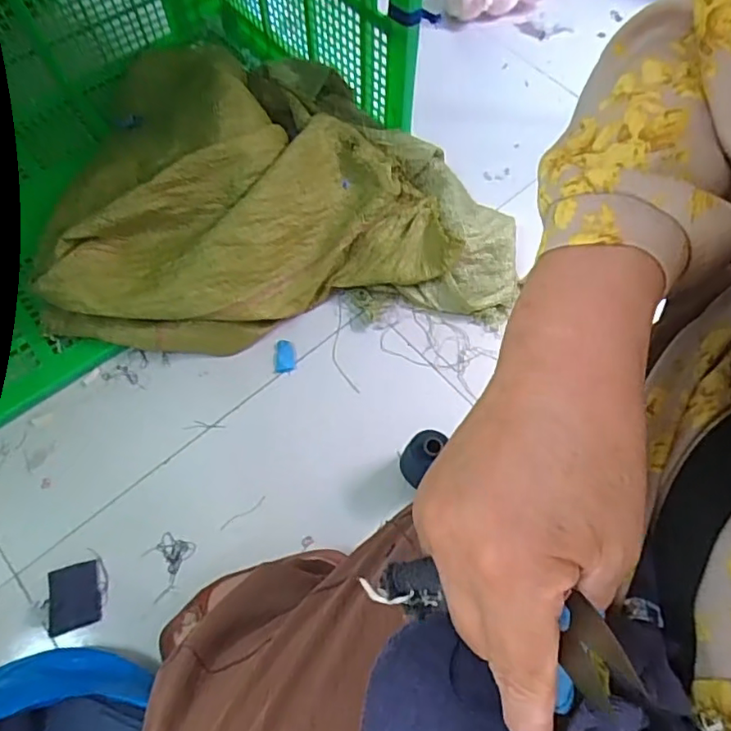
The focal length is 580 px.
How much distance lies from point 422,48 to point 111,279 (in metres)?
0.718

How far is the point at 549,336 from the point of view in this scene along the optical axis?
0.696 feet

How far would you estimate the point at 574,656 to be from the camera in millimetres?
182

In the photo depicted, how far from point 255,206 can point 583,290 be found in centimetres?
67.8

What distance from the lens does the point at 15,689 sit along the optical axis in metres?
0.616

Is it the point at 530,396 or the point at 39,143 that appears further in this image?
the point at 39,143

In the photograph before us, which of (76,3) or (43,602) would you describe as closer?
(43,602)

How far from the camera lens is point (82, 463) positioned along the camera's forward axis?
2.642ft

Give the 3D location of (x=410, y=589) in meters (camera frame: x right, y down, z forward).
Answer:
(0.016, 0.081, 0.209)

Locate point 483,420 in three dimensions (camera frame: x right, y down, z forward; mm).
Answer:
(44, 21, 214)

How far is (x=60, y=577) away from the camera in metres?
0.740

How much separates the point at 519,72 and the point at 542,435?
1169mm

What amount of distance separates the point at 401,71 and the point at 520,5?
0.548 meters

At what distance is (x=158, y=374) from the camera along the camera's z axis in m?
0.867

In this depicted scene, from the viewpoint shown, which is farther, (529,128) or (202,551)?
(529,128)

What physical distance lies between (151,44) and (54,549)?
37.08 inches

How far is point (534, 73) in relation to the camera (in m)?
1.165

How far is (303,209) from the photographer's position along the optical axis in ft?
2.813

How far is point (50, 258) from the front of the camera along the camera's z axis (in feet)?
2.655

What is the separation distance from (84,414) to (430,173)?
0.651 meters

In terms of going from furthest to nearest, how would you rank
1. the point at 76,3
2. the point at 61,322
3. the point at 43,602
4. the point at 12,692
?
the point at 76,3 → the point at 61,322 → the point at 43,602 → the point at 12,692

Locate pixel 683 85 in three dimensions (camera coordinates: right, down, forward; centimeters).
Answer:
(13.4, -11.8, 24.3)

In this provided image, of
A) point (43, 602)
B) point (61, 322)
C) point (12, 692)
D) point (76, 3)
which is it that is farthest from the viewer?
point (76, 3)
